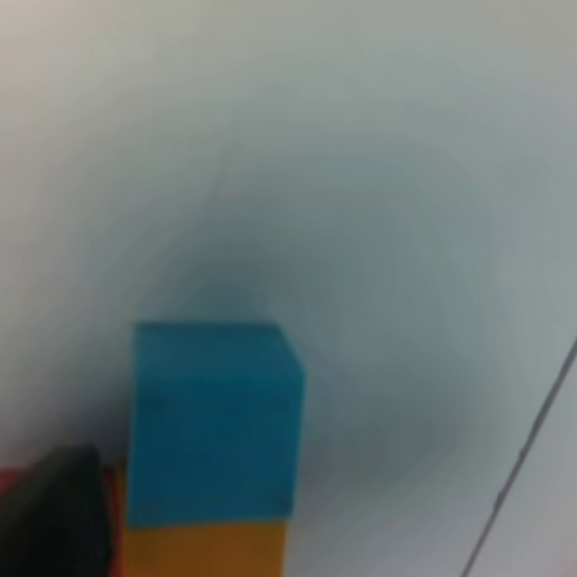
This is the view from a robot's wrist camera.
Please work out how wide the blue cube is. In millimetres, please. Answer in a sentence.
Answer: The width of the blue cube is 36 millimetres.
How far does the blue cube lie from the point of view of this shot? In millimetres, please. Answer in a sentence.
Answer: The distance from the camera to the blue cube is 172 millimetres.
